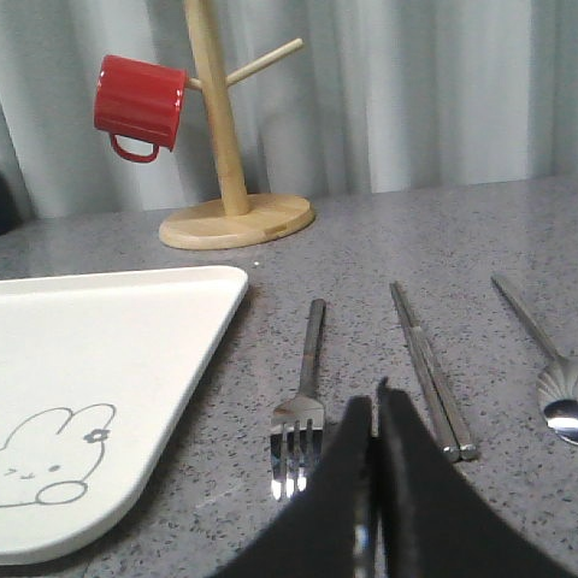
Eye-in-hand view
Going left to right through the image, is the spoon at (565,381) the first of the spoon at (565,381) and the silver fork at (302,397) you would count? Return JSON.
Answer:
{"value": "no"}
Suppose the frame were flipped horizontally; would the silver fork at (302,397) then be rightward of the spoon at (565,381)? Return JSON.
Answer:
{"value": "yes"}
